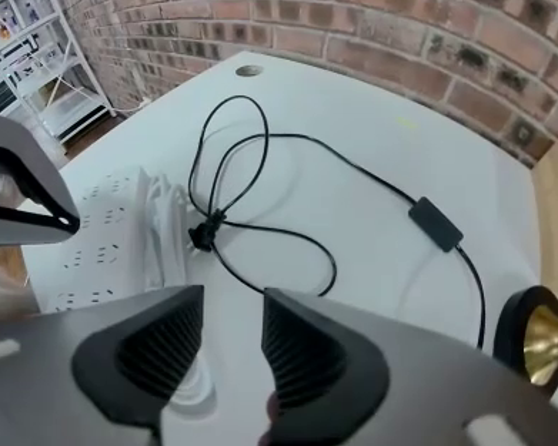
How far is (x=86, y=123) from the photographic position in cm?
124.9

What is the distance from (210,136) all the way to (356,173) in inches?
7.88

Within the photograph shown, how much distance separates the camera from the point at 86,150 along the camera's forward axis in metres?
0.256

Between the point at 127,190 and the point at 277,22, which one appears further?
the point at 277,22

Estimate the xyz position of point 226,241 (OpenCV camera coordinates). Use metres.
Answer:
(-0.051, 0.019, 0.208)

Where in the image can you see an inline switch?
(438,224)

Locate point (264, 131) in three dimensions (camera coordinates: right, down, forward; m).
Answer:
(-0.017, -0.126, 0.281)

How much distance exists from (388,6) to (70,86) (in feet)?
8.749

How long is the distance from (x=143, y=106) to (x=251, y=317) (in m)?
1.294

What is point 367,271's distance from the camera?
0.202 metres

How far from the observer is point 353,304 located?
0.189m

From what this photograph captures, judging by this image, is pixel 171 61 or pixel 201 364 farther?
pixel 171 61

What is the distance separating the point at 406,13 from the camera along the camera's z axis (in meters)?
0.223

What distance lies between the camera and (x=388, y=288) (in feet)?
0.641

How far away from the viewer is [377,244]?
21.4 cm

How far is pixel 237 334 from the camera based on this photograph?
17.3cm

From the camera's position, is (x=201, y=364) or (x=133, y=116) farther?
(x=133, y=116)

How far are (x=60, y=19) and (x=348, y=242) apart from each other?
2.055m
